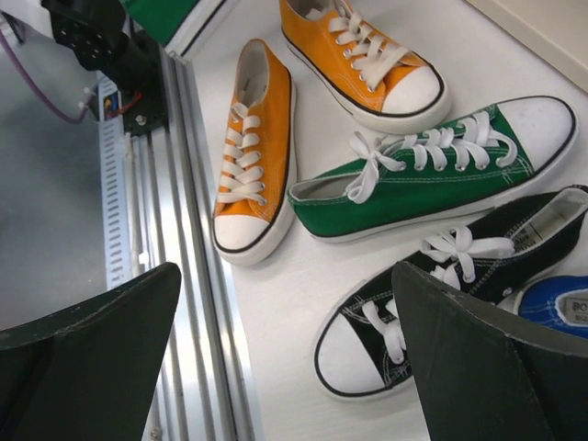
Q1. If a scanner read the photo column by column starting from the right, which would it reach first: the orange shoe at (395, 94) or the green shoe at (180, 25)?
A1. the orange shoe

Q2. From the camera's angle, does the green sneaker at (487, 158) head right if it's pushed at the orange shoe at (395, 94)?
A2. no

Q3. If the camera were centred on the black sneaker at (489, 257) and should pan to centre the green shoe at (180, 25), which pan direction would be an error, right or left?
A3. right

Q4. With y measured upward from the image's bottom edge, which of the black sneaker at (489, 257) or the green sneaker at (487, 158) comes first when sorting by y ascending?
A4. the black sneaker

Q5. Suppose a half-photo thumbnail must exclude the green sneaker at (487, 158). Which half, left or right, should it show?
A5. left

Q6. If a hook dragged the black sneaker at (489, 257) horizontally until it lined up with the picture's centre, would it move left or right?
A6. left

